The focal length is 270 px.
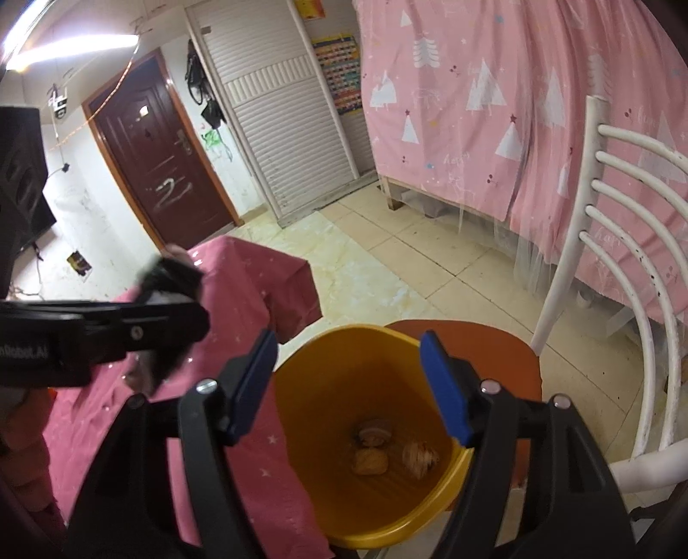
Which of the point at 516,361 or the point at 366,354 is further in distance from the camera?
the point at 516,361

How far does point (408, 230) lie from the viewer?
1.528 meters

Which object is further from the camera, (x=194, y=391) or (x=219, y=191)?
(x=219, y=191)

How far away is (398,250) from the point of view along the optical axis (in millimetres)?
1418

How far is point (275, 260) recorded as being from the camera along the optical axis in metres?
0.409

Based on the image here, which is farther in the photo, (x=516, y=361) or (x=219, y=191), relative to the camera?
(x=219, y=191)

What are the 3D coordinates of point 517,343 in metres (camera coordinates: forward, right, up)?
(0.421, 0.323, -0.139)

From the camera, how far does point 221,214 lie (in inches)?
92.94

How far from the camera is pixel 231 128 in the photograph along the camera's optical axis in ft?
4.978

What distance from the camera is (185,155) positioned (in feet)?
6.322

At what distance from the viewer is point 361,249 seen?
60.19 inches

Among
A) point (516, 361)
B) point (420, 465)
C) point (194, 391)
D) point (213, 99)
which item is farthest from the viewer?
point (213, 99)

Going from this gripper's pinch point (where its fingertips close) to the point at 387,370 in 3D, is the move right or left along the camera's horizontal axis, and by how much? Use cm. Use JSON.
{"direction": "right", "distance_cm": 4.9}

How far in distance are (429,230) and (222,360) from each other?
4.666 feet

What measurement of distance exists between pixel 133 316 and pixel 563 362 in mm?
1088

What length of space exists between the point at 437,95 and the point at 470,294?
897mm

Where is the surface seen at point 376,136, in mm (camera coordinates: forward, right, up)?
(1397, 161, 786)

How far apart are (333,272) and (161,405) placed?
1.384m

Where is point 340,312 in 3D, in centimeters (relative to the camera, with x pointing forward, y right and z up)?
(121.1, -3.9, -19.1)

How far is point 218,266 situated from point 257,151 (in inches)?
67.20

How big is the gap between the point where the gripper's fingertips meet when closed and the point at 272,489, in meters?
0.130

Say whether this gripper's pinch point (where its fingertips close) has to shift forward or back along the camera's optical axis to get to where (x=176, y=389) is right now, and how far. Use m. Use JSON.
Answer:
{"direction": "forward", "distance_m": 0.027}

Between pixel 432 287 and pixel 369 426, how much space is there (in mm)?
866

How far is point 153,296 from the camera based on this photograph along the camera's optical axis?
0.101 m

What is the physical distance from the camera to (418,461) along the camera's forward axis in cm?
29.9

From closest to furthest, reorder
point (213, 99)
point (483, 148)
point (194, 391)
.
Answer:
point (194, 391) → point (483, 148) → point (213, 99)

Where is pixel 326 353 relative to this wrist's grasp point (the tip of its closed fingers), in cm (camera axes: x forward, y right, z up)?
(18.4, -2.9, -6.4)
